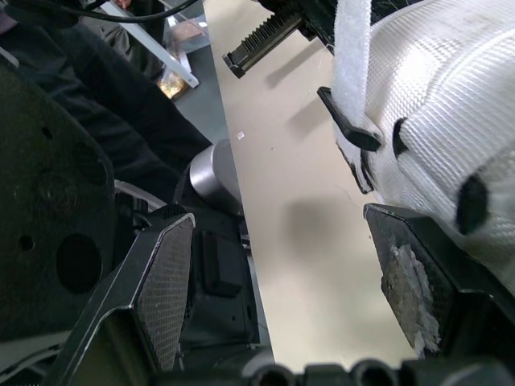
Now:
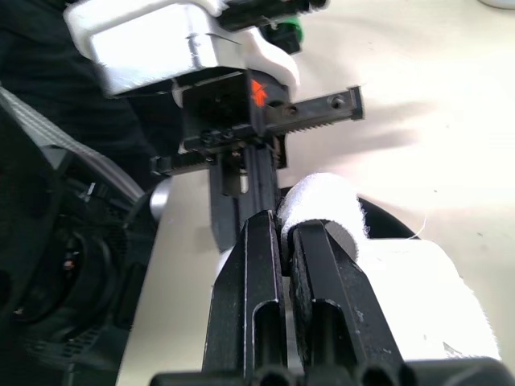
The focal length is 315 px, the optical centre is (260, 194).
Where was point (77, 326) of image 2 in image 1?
hidden
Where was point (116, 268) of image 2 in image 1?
hidden
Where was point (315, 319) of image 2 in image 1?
on the gripper
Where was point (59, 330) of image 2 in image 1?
hidden
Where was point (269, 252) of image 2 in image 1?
on the gripper
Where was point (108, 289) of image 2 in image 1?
hidden
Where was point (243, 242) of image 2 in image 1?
on the gripper
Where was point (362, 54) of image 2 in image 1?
out of view
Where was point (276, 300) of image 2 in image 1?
on the gripper
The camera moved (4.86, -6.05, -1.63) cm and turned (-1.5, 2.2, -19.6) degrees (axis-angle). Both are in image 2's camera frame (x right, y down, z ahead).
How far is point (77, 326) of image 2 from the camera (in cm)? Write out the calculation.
In image 1: hidden, so can't triangulate
Estimated depth ≈ 25.5 cm
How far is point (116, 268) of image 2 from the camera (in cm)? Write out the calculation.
In image 1: hidden, so can't triangulate
Estimated depth ≈ 28.0 cm
